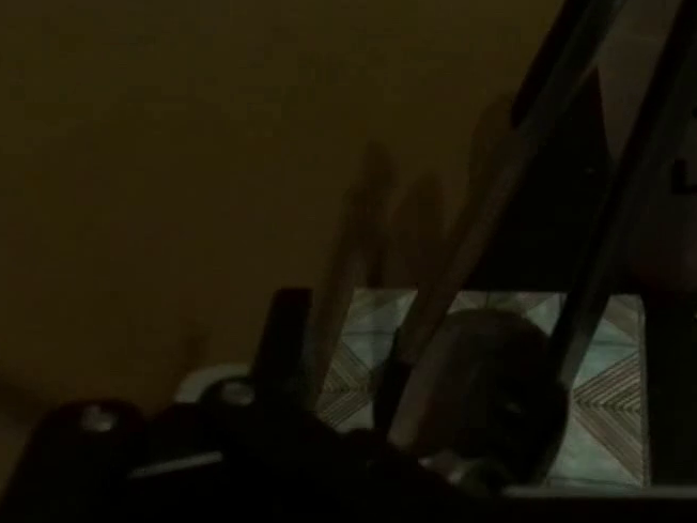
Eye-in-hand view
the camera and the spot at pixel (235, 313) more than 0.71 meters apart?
no
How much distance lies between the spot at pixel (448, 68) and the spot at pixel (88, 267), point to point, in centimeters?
I get 26.5 centimeters.
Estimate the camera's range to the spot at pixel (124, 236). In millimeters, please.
Depth: 321 millimeters.
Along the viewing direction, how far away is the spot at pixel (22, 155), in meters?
It's 0.275 meters away.
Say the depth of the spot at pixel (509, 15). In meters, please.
Somewhere near 0.523 meters.
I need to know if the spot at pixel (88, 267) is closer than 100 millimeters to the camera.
no
